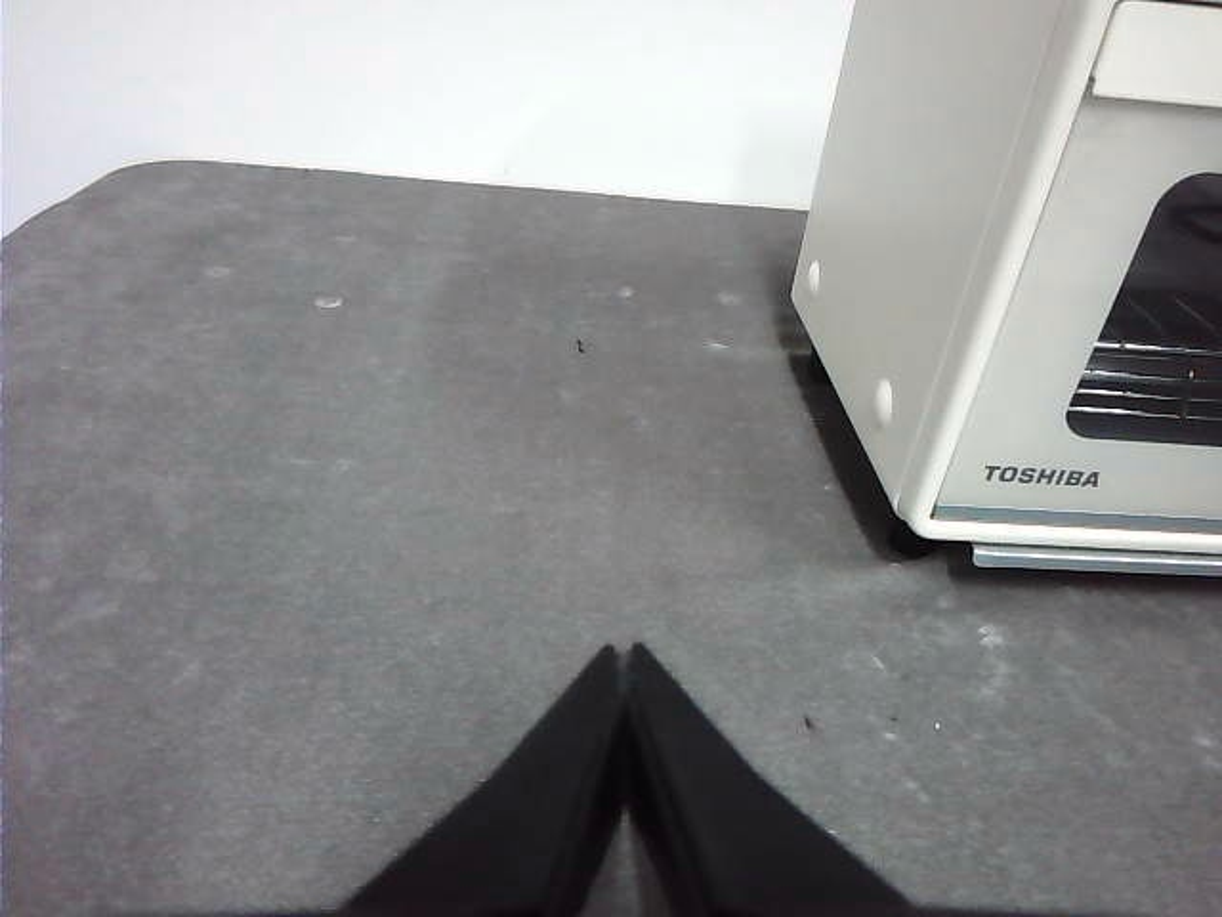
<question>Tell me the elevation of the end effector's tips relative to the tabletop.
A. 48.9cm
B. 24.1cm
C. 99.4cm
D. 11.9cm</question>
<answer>D. 11.9cm</answer>
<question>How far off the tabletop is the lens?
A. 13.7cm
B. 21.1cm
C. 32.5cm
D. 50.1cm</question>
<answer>B. 21.1cm</answer>
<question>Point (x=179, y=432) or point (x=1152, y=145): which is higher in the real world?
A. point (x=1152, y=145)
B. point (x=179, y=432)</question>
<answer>A. point (x=1152, y=145)</answer>
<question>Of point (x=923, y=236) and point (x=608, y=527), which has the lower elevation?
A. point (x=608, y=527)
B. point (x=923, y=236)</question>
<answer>A. point (x=608, y=527)</answer>
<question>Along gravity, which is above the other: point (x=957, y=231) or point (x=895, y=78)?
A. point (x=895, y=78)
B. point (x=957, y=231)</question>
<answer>A. point (x=895, y=78)</answer>
